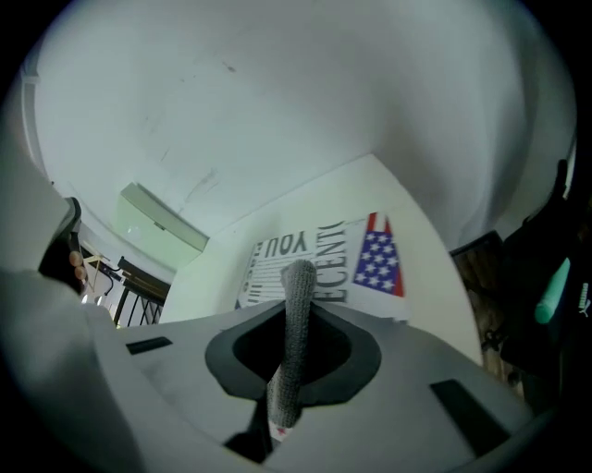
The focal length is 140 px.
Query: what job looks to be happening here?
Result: handling a grey fabric item
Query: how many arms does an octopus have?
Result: an octopus has eight arms.
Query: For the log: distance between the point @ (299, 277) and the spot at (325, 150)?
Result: approx. 24.0 cm
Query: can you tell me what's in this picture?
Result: it's a wide fisheye view from a gripper with a grey textured fabric piece at its jaws, over a pale surface with a printed item showing big letters and a stars and stripes design.
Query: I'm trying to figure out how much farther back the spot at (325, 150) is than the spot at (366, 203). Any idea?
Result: approx. 6.4 cm
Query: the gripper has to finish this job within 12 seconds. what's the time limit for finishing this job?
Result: the limit is 12 seconds.
